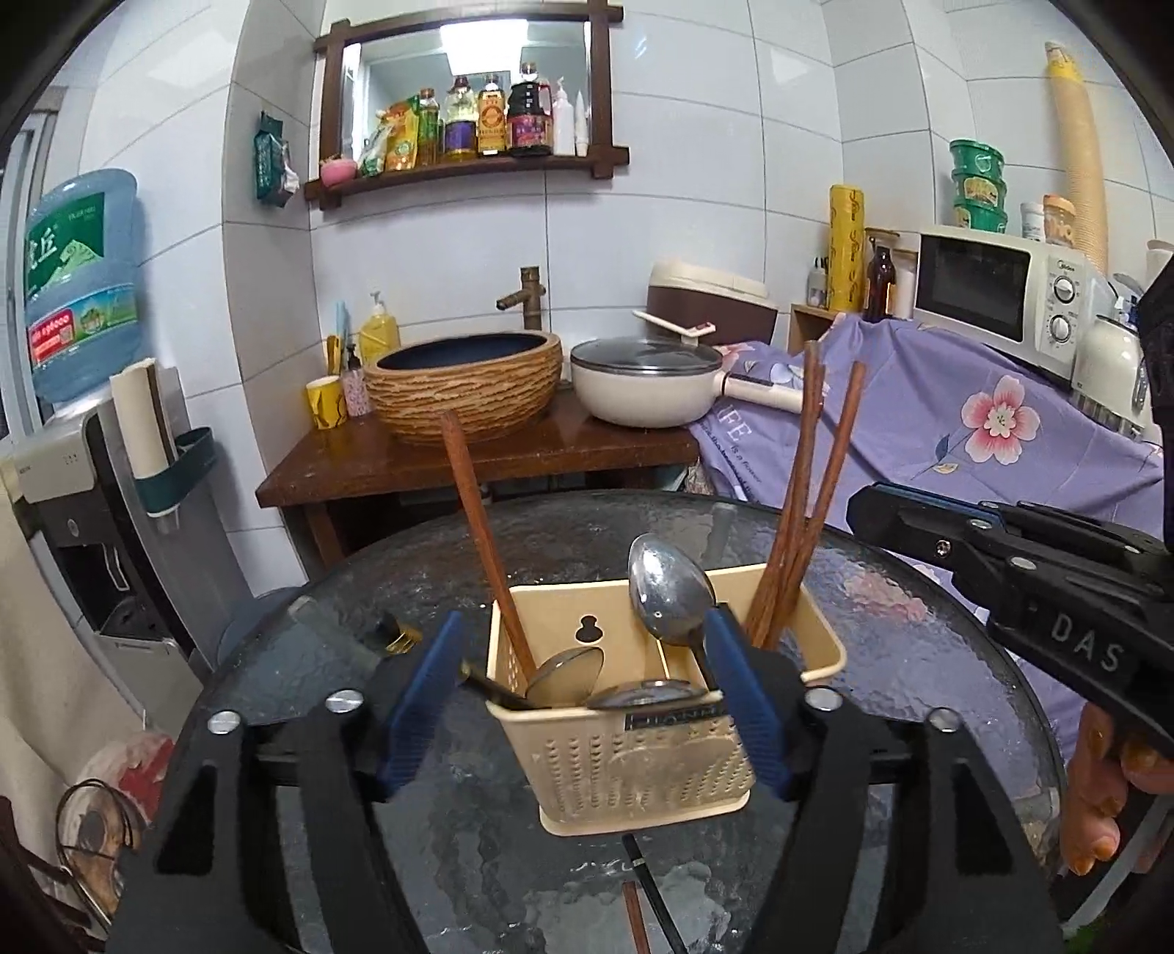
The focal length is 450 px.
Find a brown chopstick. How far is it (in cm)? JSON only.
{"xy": [454, 435], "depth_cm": 16.3}
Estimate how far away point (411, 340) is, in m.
1.002
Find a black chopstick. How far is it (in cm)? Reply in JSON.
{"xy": [629, 839], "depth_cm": 21.4}
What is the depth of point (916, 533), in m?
0.105
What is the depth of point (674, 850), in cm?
20.5
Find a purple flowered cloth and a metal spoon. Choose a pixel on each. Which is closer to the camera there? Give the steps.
Purple flowered cloth: pixel (952, 419), depth ≈ 61.6 cm
Metal spoon: pixel (670, 591), depth ≈ 19.4 cm
Depths: 19.4 < 61.6
Closer: metal spoon
